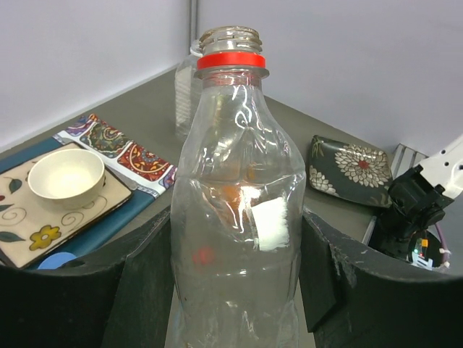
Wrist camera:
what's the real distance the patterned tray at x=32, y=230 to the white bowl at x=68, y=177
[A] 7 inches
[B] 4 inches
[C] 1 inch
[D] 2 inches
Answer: B
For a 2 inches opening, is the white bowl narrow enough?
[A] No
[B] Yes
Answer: A
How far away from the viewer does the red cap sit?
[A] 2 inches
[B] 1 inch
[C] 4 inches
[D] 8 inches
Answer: C
